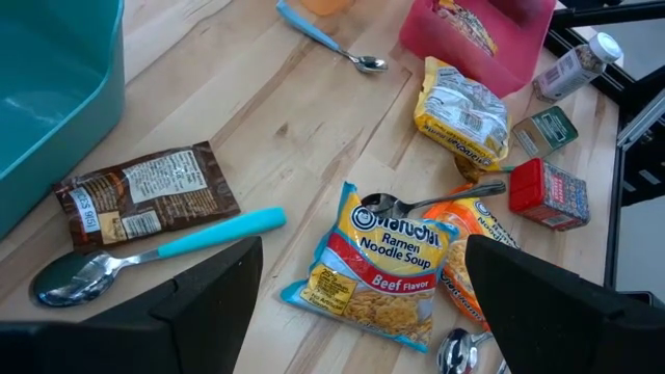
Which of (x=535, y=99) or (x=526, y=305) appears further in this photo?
(x=535, y=99)

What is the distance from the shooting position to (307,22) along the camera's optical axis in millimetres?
410

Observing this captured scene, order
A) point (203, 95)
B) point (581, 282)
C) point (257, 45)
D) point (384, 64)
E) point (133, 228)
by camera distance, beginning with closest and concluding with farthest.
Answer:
point (581, 282), point (133, 228), point (203, 95), point (257, 45), point (384, 64)

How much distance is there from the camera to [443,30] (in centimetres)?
43.0

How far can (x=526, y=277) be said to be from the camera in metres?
0.077

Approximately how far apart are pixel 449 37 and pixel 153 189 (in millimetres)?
389

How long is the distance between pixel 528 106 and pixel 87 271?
593 millimetres

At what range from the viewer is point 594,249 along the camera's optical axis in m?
0.456

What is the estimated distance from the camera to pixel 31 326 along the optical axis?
0.035 meters

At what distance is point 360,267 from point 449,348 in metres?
0.131

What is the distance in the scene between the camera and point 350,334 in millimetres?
303

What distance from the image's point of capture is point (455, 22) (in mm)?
451

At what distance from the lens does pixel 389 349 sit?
309 mm

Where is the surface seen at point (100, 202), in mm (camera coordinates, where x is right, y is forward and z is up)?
(-178, 252, -9)

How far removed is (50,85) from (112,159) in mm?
86

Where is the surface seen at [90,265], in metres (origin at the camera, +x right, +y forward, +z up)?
(-0.178, 0.243, -0.055)

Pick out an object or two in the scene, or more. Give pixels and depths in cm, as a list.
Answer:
- beef ramen packet [379, 259]: 27.6 cm
- blue-handled spoon [156, 255]: 26.1 cm
- brown packet [140, 195]: 26.9 cm

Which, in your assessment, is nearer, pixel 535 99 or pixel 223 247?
pixel 223 247
